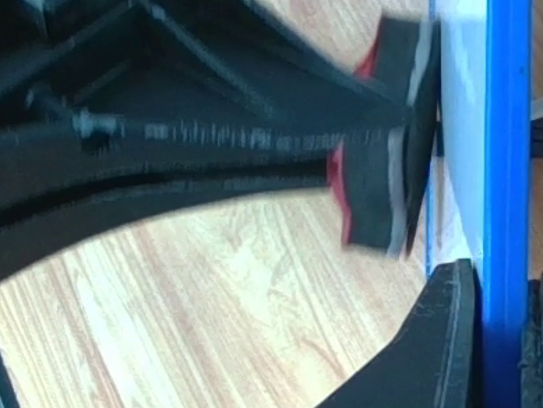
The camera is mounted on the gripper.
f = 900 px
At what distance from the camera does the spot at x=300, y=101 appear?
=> 25.0 cm
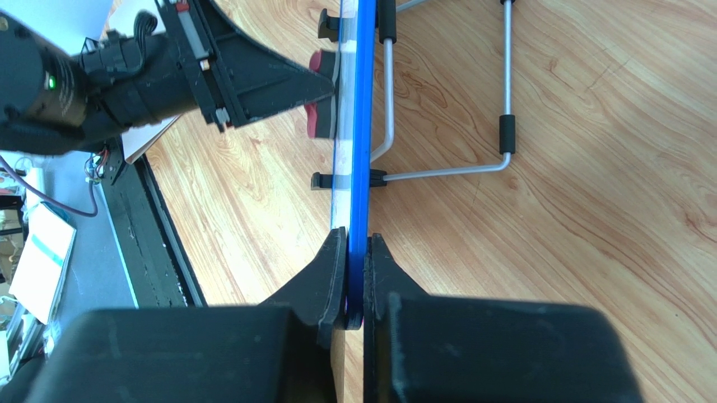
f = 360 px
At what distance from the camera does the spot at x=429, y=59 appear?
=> 30.0 cm
